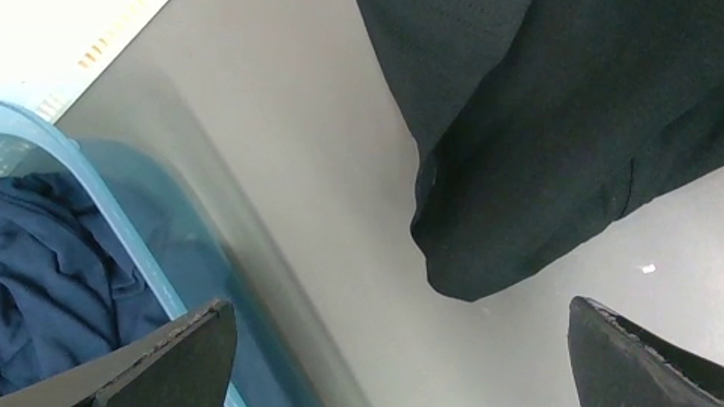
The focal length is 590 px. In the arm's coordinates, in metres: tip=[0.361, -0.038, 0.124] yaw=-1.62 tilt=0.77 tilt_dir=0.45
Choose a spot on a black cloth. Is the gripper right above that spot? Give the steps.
Black cloth: at (589, 41)
Where the gripper would land: (497, 243)
Offset right in the image ≈ 0.028 m
Offset up in the image ≈ 0.073 m
Image right, in the arm's axes = (cos(yaw), sin(yaw)) = (cos(-1.62), sin(-1.62)) = (-0.049, -0.999)
Image up, in the arm's axes = (-sin(yaw), cos(yaw)) = (0.999, -0.049)
Move = offset right × image right + offset up × image up = 0.028 × (-0.049, -0.999) + 0.073 × (0.999, -0.049) = (0.072, -0.032) m
New position = tip + move = (0.361, -0.038) + (0.072, -0.032) = (0.433, -0.070) m
Distance to move = √(0.072² + (-0.032)²) = 0.079 m
Lined up (within 0.02 m)? 0.079 ≥ 0.02, so no
